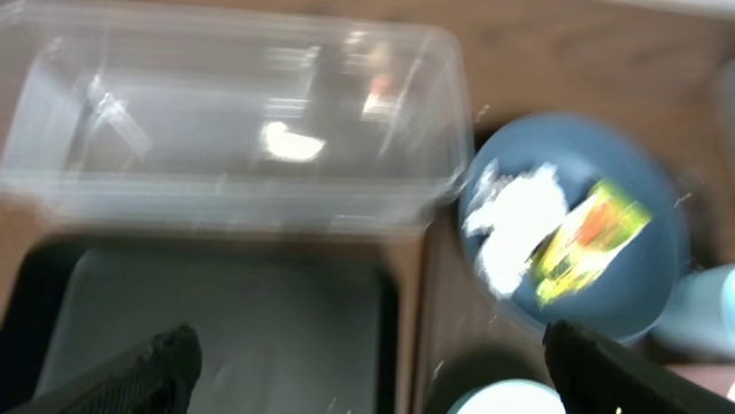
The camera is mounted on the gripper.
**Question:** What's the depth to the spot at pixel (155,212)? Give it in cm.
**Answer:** I'd say 30.1cm.

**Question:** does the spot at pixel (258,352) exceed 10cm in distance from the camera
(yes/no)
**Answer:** Yes.

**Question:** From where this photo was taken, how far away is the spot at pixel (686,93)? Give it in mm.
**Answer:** 448mm.

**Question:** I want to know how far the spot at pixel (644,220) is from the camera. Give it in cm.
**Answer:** The depth is 34.0cm.

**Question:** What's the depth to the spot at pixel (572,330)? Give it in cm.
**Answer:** The camera is 8.8cm from the spot at pixel (572,330).

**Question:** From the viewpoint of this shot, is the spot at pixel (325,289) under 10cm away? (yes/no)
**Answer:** No.

